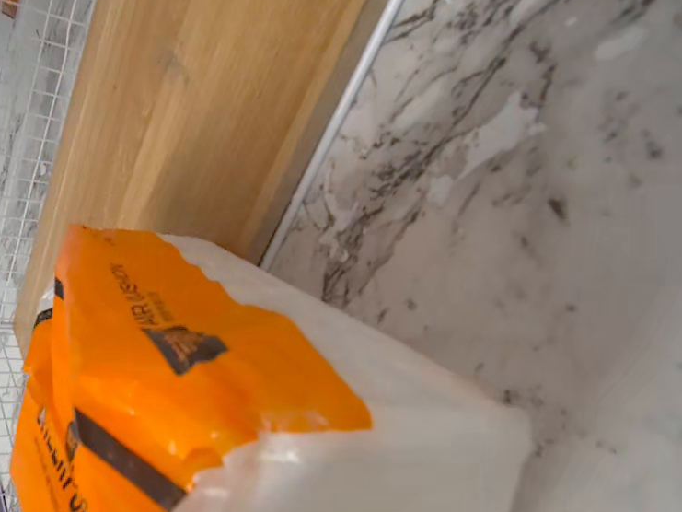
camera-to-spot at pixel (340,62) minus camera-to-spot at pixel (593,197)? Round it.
Approx. 4 cm.
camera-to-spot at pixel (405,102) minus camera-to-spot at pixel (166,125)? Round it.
Approx. -6 cm.
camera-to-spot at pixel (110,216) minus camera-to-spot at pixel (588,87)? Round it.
Approx. 12 cm.
